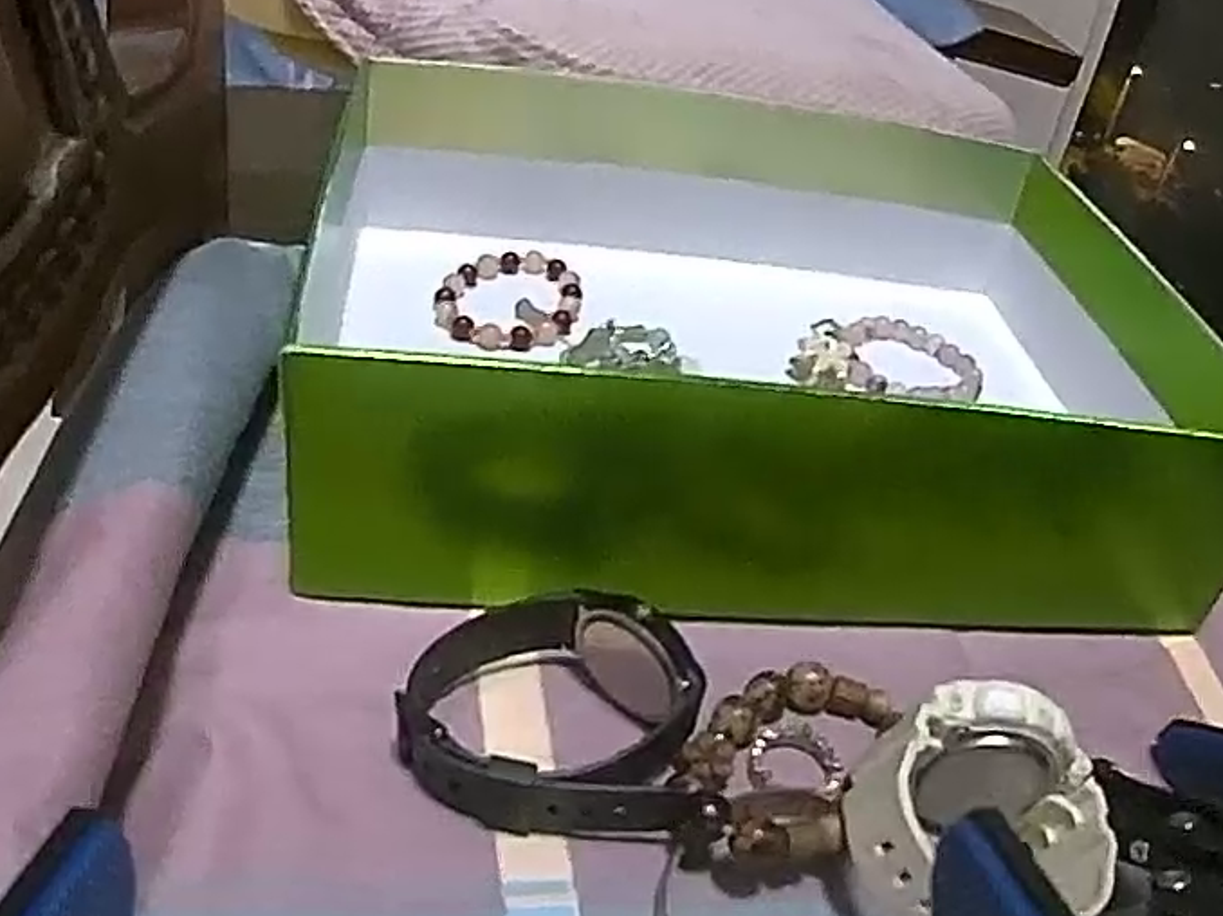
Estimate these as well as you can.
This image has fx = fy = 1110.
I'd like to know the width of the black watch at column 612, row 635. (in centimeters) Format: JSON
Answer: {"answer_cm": 6.5}
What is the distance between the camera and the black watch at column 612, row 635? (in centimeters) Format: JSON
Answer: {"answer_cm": 24.9}
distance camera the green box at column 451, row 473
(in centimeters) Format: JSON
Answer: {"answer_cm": 24.6}
